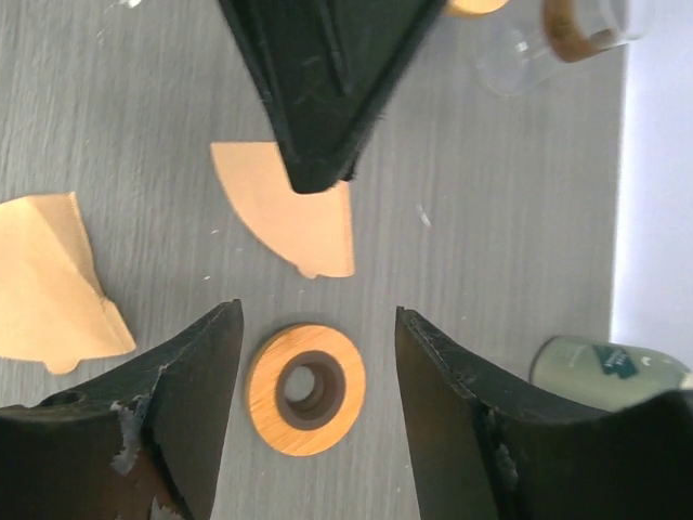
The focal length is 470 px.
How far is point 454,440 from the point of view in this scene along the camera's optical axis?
0.082 metres

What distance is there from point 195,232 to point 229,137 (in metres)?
0.077

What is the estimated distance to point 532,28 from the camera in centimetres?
53.1

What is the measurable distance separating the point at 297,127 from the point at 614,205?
2.000ft

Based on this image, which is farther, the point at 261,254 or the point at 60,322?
the point at 261,254

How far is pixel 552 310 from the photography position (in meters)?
0.556

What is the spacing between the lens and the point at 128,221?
12.34 inches

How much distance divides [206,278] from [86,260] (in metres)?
0.081

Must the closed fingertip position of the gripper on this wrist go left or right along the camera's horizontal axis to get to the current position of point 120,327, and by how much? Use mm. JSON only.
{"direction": "left", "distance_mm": 139}

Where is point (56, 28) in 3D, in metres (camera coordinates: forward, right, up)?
(0.291, -0.187, 0.149)

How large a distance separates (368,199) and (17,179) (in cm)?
26.3

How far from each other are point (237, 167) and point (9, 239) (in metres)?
0.157

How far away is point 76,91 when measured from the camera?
0.972ft

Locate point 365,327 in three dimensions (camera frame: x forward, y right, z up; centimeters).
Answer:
(41.6, 1.6, -6.0)

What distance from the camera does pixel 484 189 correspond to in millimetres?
496

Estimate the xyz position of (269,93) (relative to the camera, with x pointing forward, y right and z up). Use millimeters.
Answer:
(131, -22, 47)

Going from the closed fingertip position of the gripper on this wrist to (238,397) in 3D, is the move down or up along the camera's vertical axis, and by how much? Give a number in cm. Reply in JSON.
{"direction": "down", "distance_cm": 8.7}

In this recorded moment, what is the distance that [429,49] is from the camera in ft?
1.499

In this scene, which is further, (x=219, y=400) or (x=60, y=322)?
(x=60, y=322)

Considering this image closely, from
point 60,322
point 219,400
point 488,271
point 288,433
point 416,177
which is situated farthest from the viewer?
point 488,271

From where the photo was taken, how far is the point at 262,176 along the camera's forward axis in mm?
364

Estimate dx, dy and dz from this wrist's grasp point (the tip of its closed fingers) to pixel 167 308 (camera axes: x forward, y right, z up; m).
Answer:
(0.177, -0.117, -0.017)

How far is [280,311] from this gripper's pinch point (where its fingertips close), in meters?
0.229

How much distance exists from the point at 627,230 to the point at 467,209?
0.293 m

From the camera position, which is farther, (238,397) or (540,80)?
(540,80)

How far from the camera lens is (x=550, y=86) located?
1.827 feet

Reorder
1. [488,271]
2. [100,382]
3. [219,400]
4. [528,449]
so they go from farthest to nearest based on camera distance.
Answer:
[488,271]
[219,400]
[100,382]
[528,449]
